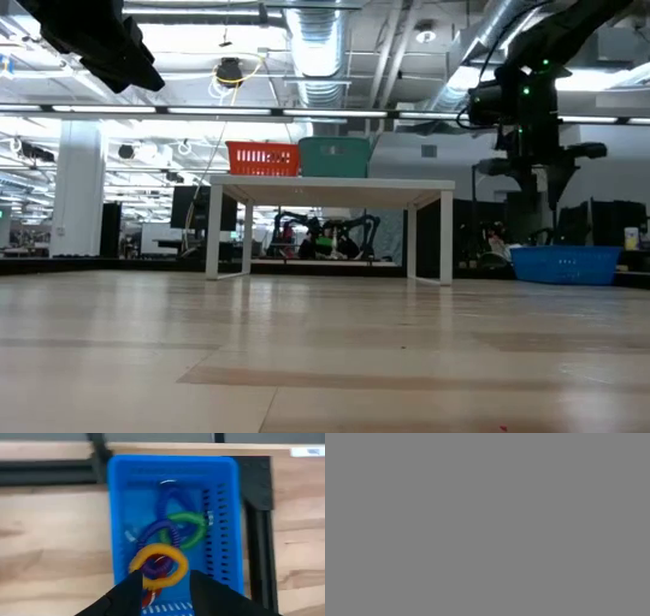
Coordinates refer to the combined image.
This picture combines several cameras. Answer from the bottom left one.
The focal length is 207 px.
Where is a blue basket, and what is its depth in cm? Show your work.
Location: (228, 522)
Edge pixels: (111, 549), (240, 544)
Span in the image = sqrt((240 - 111)^2 + (549 - 544)^2) = 129 px
Real span ≈ 11.4 cm
Depth = focal length * real span / span in the image = 207 * 11.4 / 129 = 18.3 cm
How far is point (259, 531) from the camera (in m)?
0.232
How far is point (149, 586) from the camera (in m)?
0.203
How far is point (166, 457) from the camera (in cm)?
17.2
